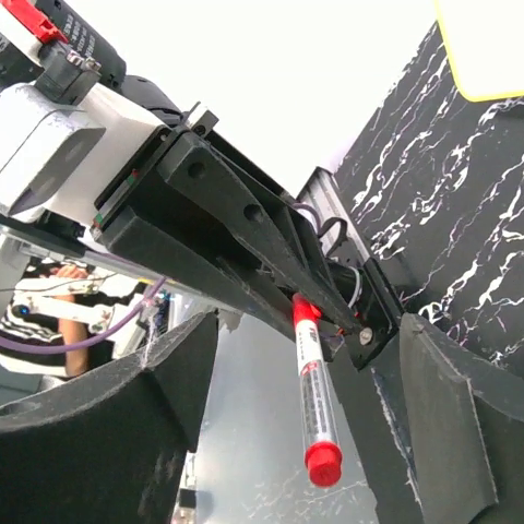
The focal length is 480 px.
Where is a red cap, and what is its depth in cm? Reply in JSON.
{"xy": [324, 455], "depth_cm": 13.1}
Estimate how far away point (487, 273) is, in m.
0.421
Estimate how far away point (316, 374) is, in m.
0.174
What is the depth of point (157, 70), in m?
0.671
